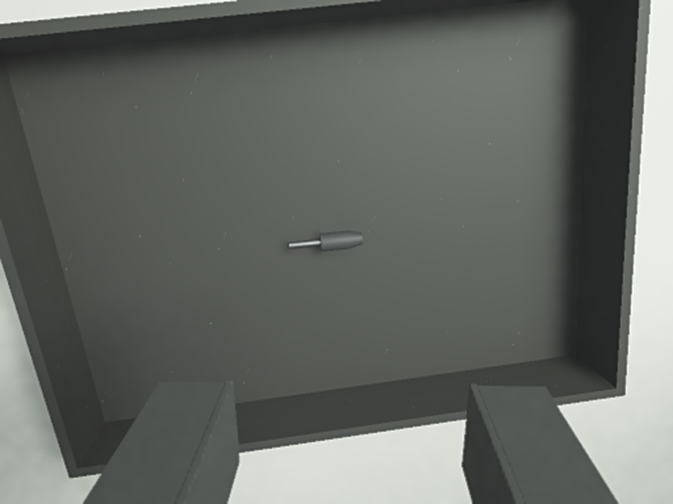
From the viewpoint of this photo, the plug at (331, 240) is 10.5 in away.
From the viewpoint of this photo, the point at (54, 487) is 12.1 in away.
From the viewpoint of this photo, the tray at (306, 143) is 10.3 in away.
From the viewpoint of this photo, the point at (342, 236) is 10.5 in away.
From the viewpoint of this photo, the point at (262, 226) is 10.6 in away.
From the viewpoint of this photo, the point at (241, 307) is 11.1 in away.
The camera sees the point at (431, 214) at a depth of 10.9 in.
